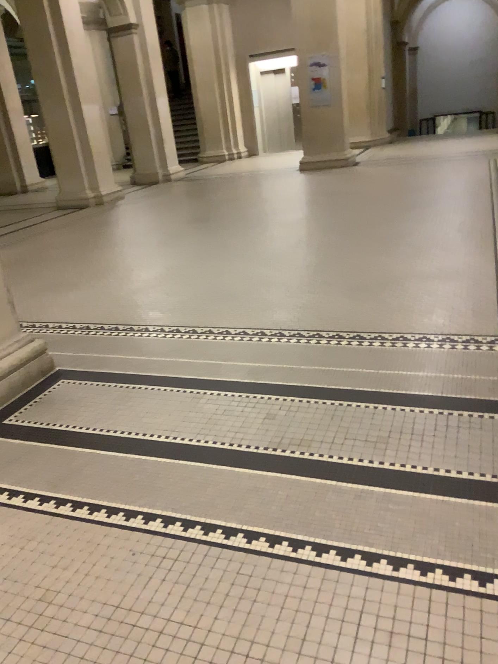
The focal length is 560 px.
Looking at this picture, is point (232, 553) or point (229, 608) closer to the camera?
point (229, 608)

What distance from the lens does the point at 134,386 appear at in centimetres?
313

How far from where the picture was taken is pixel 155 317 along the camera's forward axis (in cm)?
409

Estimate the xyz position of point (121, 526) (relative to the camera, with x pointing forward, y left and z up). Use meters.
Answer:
(2.04, 0.46, -0.71)

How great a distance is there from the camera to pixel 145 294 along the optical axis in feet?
15.0

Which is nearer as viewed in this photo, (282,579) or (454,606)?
(454,606)

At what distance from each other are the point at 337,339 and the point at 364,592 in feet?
6.22

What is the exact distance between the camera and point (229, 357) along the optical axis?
3332 mm

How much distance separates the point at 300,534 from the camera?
1882 mm

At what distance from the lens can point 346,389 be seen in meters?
2.80

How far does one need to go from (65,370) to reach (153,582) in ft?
6.27

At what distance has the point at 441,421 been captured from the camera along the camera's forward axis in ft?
7.90

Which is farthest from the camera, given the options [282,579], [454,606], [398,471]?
[398,471]

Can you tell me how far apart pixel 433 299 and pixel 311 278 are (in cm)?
105

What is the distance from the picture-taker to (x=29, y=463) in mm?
2511

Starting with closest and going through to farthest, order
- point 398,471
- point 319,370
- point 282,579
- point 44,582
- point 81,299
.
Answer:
point 282,579
point 44,582
point 398,471
point 319,370
point 81,299

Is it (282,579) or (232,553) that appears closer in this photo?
(282,579)

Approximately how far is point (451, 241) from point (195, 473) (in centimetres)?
363

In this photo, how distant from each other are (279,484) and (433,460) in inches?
23.7

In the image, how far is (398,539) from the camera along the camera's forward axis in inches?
71.6

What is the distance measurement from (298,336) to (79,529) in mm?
1850

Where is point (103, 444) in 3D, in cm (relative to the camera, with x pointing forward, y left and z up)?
(259, 68, -52)

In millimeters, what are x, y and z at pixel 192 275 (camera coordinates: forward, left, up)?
(4894, 495, 494)
